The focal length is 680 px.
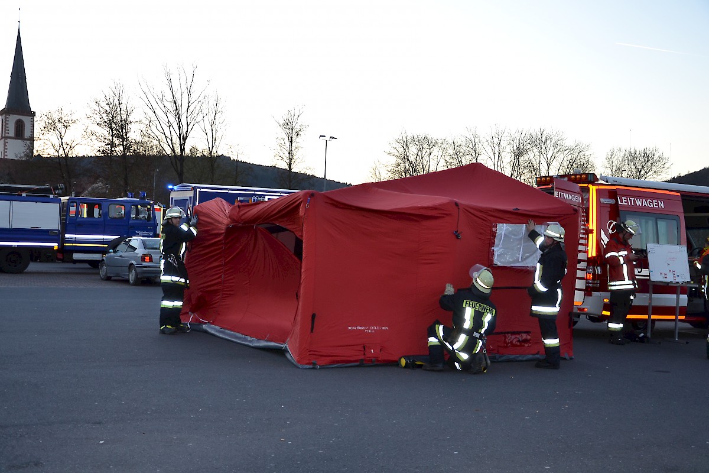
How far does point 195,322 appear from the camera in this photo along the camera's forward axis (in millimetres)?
11508

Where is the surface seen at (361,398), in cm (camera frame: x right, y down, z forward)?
(8, 166, 695)

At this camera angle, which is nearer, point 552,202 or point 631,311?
point 552,202

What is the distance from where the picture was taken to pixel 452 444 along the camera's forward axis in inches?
215

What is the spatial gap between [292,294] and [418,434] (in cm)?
527

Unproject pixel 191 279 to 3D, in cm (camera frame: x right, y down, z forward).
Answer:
(-282, 75, 1180)

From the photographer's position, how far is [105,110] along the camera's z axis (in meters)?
46.1

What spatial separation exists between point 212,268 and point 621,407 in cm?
707

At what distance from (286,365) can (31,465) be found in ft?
13.8

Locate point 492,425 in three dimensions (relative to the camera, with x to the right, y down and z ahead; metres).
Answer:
(1.24, 1.69, 6.10)

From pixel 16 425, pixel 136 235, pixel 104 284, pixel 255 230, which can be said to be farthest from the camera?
pixel 136 235

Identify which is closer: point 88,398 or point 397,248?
point 88,398

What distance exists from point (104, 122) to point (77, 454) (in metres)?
44.9

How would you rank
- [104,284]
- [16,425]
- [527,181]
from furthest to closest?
[527,181] > [104,284] > [16,425]

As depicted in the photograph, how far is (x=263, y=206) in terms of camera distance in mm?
9727

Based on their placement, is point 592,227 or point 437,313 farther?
point 592,227

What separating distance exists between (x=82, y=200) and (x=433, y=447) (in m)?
21.3

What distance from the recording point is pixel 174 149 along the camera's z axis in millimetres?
45406

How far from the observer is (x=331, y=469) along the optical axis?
4773 mm

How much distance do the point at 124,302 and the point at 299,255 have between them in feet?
19.2

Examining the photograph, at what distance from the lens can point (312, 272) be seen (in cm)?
852

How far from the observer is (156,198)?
191 ft

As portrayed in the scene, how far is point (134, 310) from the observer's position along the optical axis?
44.2 ft
